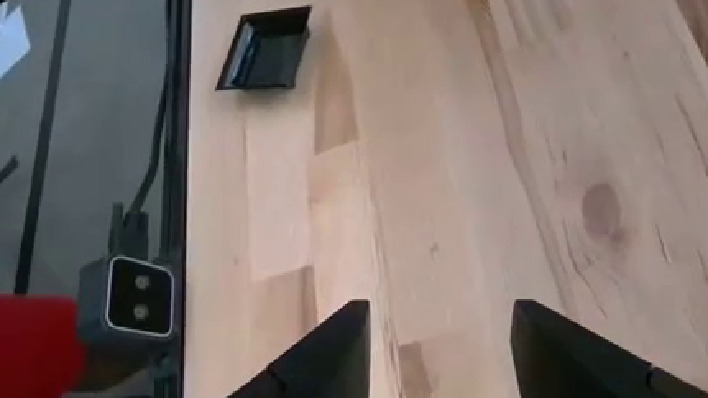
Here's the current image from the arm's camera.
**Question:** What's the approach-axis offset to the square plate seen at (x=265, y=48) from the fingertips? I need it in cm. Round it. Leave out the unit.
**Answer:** 29

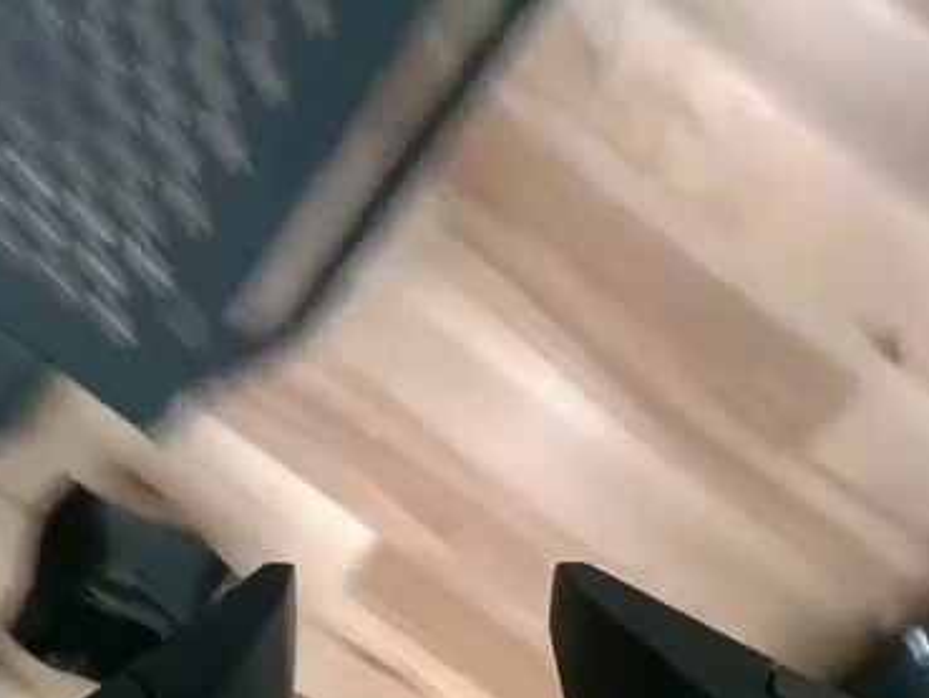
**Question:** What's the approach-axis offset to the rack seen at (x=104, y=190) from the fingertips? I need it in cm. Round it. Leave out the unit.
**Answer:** 9

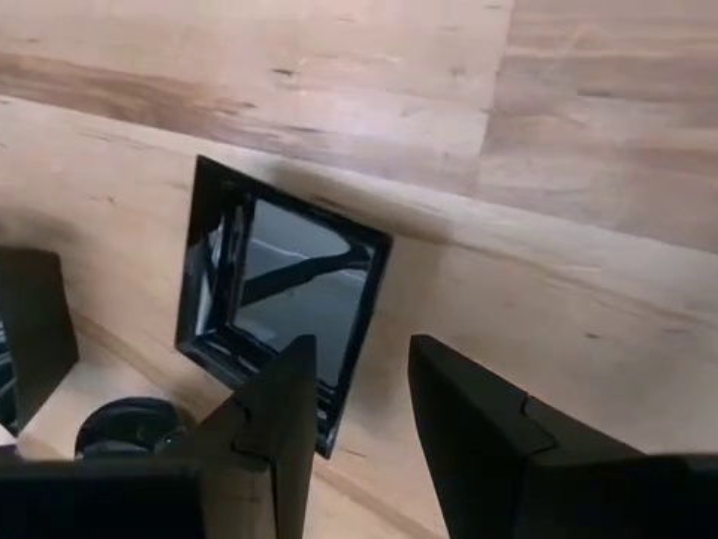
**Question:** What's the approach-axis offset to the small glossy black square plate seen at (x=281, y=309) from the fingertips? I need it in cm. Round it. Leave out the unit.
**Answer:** 3

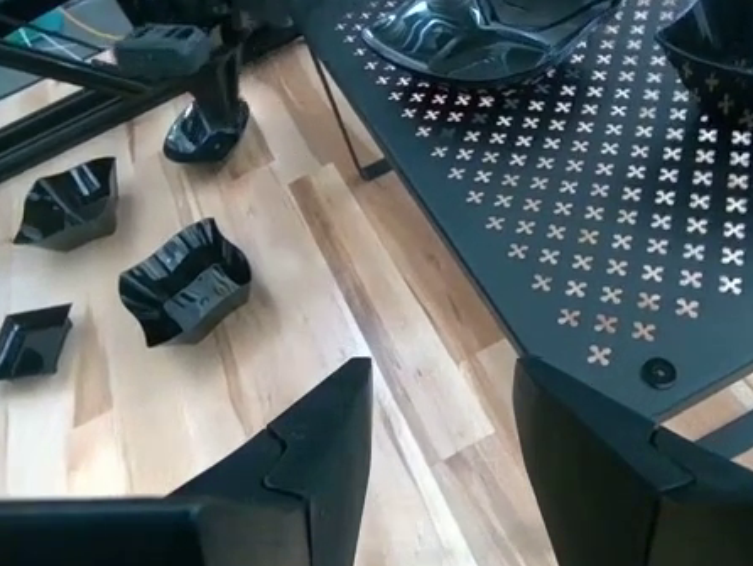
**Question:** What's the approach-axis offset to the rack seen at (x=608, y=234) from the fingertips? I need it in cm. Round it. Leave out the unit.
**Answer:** 9

